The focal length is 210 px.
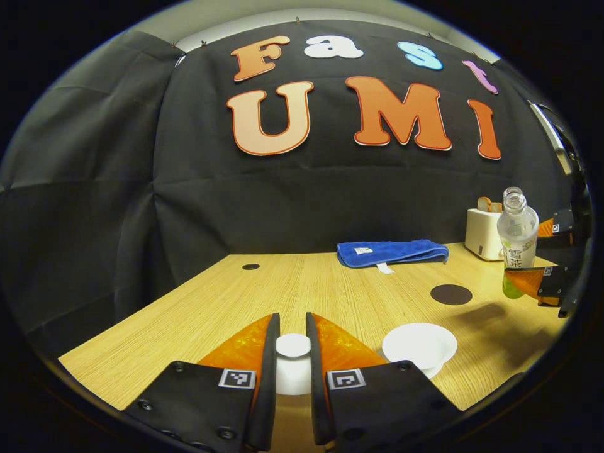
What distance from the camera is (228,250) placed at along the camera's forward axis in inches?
29.58

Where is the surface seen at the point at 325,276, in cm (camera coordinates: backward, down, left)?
(-54.4, 15.8, -6.7)

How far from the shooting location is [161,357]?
180 mm

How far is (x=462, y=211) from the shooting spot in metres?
0.559

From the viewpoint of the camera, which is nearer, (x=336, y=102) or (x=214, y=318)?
(x=214, y=318)

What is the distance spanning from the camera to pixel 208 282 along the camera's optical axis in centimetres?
50.2

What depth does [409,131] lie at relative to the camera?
1.721ft

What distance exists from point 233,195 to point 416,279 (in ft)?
2.150

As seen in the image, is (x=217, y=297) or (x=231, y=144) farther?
(x=231, y=144)

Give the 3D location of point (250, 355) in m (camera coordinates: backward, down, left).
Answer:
(-0.087, 0.081, 0.027)

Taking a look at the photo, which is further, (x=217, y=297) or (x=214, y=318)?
(x=217, y=297)

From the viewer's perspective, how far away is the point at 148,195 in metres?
0.562

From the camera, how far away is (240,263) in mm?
675

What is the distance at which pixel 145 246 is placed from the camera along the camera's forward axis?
1.787ft

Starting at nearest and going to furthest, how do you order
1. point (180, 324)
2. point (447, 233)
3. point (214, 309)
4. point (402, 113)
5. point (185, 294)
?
point (180, 324), point (214, 309), point (185, 294), point (402, 113), point (447, 233)

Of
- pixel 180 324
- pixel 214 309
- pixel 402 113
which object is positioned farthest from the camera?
pixel 402 113

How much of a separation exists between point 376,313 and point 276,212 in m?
0.490

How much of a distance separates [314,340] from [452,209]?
0.720 meters

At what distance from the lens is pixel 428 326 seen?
0.603 feet

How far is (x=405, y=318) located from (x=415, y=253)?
31.4 centimetres

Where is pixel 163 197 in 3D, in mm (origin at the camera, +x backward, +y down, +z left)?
(-616, -128, 515)

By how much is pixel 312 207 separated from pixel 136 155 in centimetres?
66.0
